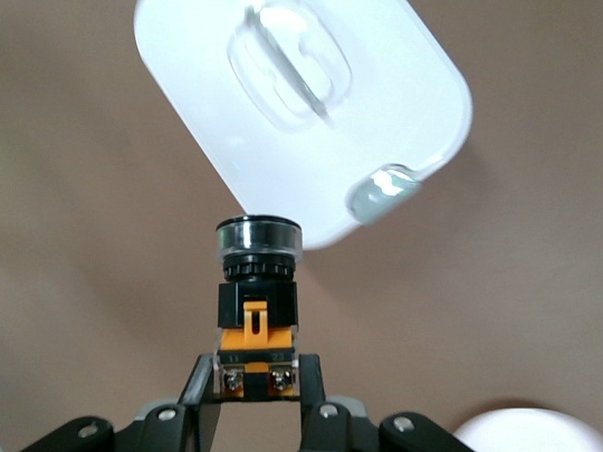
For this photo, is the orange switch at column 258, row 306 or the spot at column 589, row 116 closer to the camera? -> the orange switch at column 258, row 306
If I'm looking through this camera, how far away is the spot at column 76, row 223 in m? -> ~0.638 m
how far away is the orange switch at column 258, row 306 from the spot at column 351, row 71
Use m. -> ~0.312 m
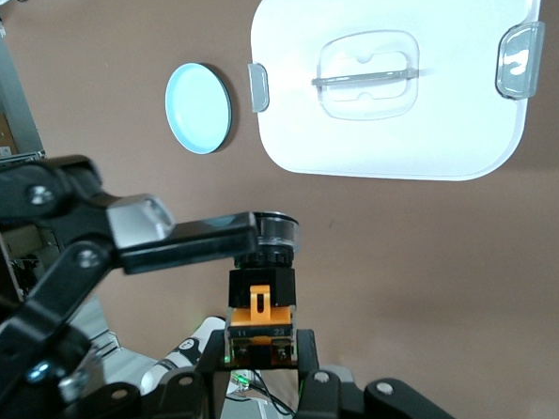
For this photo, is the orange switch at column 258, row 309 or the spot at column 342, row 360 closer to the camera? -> the orange switch at column 258, row 309
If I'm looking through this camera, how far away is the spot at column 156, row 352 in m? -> ~1.229 m
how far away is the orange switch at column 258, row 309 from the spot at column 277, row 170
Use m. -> ~0.583 m
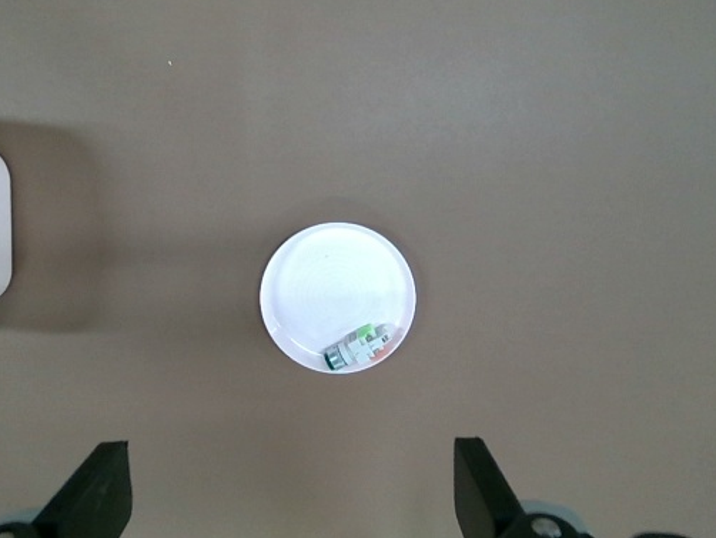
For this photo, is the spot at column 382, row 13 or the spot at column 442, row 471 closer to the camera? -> the spot at column 382, row 13
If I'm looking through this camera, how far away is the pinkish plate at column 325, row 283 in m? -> ~0.666 m
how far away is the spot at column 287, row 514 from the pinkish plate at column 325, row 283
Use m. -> ~0.320 m
